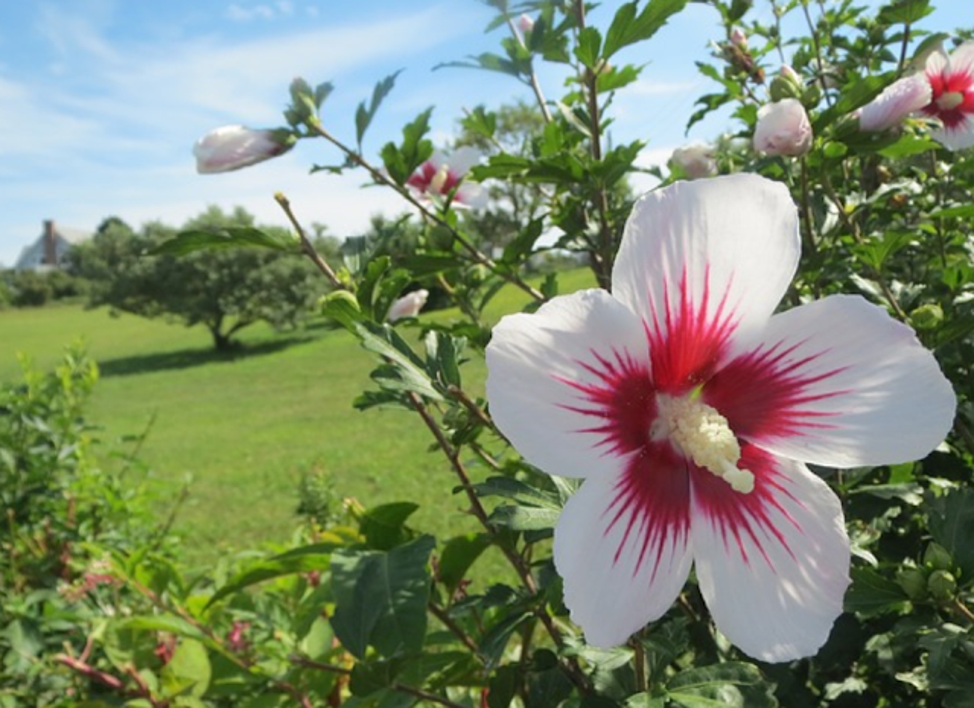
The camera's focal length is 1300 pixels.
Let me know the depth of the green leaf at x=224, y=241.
around 43.9 centimetres

